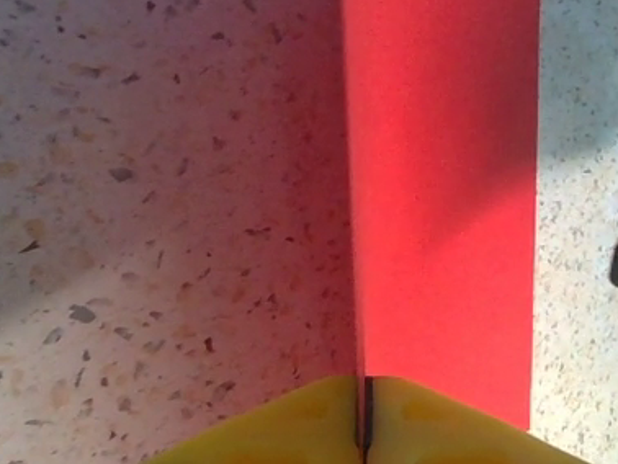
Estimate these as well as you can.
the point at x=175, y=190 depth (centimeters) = 12.8
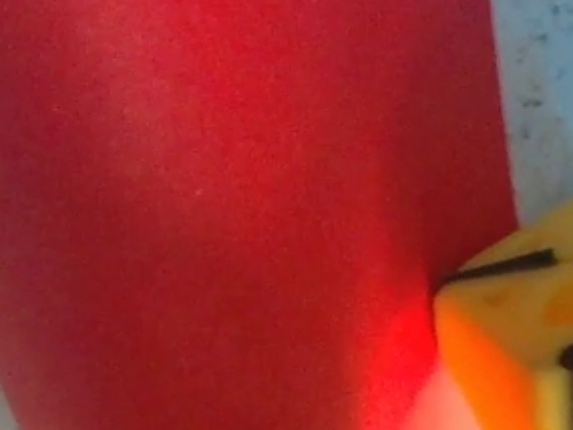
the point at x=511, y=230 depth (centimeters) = 13.0
